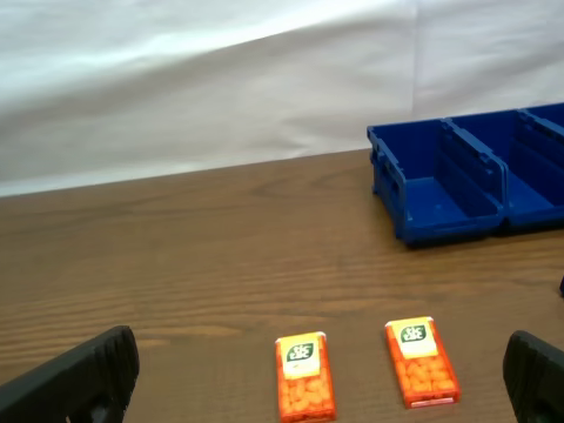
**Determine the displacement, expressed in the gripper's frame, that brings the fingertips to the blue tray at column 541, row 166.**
243 mm right; 75 mm down; 364 mm forward

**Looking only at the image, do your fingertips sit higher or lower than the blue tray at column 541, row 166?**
lower

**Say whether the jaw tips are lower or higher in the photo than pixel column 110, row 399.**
higher

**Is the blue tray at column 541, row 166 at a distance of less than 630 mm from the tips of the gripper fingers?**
yes

